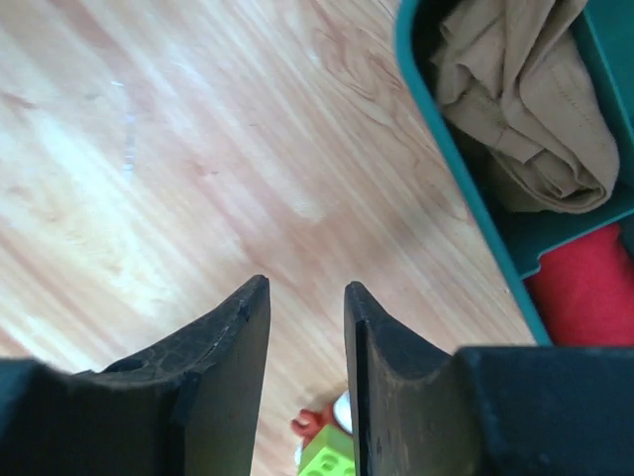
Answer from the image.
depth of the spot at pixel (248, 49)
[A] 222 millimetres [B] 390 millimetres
[A] 222 millimetres
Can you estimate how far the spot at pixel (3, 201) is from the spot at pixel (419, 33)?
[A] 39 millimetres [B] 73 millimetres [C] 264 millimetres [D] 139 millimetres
[C] 264 millimetres
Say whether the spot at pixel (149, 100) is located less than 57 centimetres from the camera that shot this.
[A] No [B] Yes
[B] Yes
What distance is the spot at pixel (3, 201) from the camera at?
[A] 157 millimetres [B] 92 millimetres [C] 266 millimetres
[C] 266 millimetres
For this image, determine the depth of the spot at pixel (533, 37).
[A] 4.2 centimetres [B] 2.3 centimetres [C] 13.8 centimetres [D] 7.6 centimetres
[C] 13.8 centimetres
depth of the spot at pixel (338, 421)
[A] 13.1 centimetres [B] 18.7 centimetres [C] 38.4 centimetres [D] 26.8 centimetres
[D] 26.8 centimetres
